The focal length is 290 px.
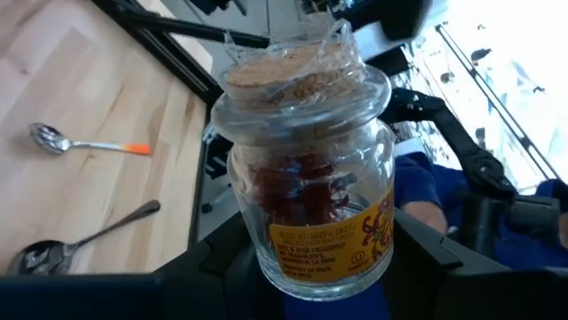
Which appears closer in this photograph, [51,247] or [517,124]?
[51,247]

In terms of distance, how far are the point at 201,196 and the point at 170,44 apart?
1.054 ft

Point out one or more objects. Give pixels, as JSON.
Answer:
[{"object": "glass jar", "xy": [305, 169]}]

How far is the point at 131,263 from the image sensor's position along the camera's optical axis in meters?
0.370

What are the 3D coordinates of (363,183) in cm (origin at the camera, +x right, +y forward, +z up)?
(1.8, 6.7, -0.5)

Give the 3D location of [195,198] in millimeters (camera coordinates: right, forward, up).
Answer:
(-164, 519, -65)

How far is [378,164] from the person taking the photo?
6.8 centimetres

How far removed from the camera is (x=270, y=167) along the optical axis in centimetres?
6.6

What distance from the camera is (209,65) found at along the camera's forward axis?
28.61 inches

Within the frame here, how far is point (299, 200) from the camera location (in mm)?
66

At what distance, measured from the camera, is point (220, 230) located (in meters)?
0.080

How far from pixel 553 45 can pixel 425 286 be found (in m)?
4.521

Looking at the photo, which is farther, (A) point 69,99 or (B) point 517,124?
(B) point 517,124

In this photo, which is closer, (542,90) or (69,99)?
(69,99)

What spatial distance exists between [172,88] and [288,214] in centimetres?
58.2

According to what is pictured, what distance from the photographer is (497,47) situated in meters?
3.707

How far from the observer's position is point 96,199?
0.361 meters

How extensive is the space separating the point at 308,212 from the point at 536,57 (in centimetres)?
451.5
